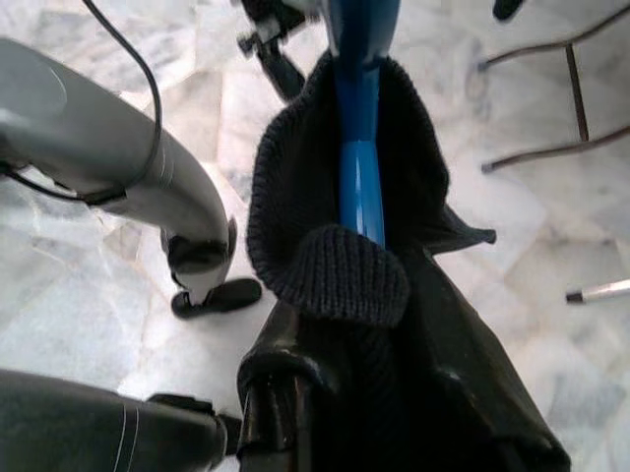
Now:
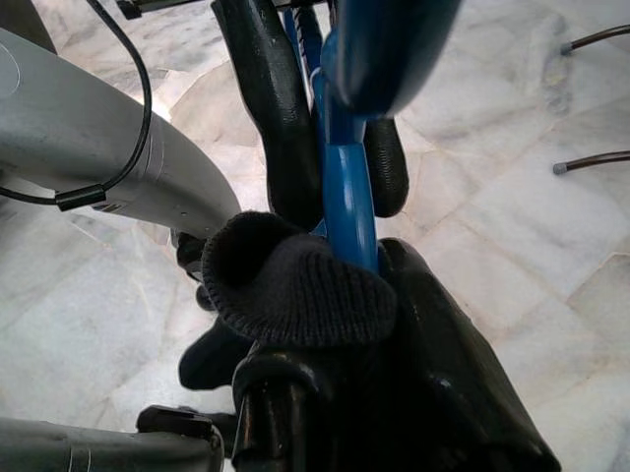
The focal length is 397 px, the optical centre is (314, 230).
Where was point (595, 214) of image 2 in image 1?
[518, 205]
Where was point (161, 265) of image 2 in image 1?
[132, 279]
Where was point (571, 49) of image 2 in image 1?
[487, 66]
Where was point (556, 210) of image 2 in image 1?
[488, 203]
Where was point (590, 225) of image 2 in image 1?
[515, 214]
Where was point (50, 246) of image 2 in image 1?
[10, 271]
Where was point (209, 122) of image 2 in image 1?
hidden
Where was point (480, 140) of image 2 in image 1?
hidden
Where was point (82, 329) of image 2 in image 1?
[53, 351]
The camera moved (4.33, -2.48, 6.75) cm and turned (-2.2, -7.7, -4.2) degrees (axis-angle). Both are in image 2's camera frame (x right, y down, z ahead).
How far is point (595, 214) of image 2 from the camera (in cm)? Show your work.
Same point in image 1: (518, 205)
Lens distortion: small
Without the rotation = (518, 205) rotated by (2.2, 7.7, 4.2) degrees = (594, 205)
Parallax in y = 205 - 214 = -9 px, too small to triangulate
Depth by eye: about 89.1 cm
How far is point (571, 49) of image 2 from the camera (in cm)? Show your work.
Same point in image 1: (487, 66)
Lens distortion: small
Without the rotation = (487, 66) rotated by (2.2, 7.7, 4.2) degrees = (572, 51)
Parallax in y = 51 - 49 = 2 px, too small to triangulate
Depth by eye: about 109.2 cm
